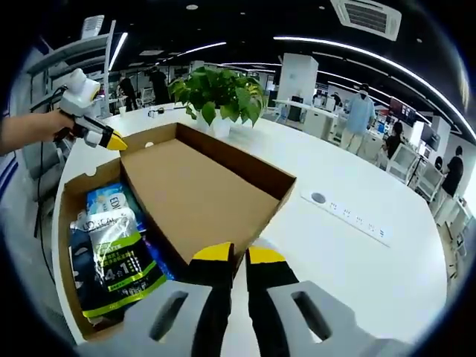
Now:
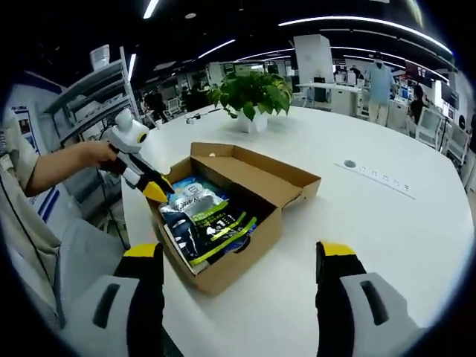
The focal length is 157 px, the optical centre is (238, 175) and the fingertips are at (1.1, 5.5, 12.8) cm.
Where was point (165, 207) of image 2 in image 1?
[75, 222]
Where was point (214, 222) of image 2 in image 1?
[117, 263]
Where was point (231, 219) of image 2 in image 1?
[137, 266]
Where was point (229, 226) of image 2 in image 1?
[132, 276]
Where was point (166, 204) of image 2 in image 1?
[81, 217]
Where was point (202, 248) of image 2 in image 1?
[96, 299]
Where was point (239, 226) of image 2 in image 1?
[144, 281]
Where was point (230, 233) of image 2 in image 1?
[132, 289]
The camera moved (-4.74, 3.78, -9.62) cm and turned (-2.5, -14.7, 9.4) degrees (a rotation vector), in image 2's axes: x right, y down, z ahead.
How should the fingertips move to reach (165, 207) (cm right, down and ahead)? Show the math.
Same point in image 1: (75, 222)
Lens distortion: too large to triangulate
Depth: about 29.4 cm
Right of the camera: about -15.1 cm
Down from the camera: about 6.5 cm
Offset = (right, down, depth) - fingertips = (-15.1, 6.5, 29.4) - (1.1, 5.5, 12.8) = (-16.2, 1.0, 16.6) cm
Between the fingers? no
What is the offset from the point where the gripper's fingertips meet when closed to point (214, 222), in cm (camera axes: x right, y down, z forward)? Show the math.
Same point in image 1: (117, 263)
Lens distortion: too large to triangulate
Depth: about 24.9 cm
Right of the camera: about -4.0 cm
Down from the camera: about 7.7 cm
Offset = (right, down, depth) - fingertips = (-4.0, 7.7, 24.9) - (1.1, 5.5, 12.8) = (-5.1, 2.2, 12.1) cm
Between the fingers? no
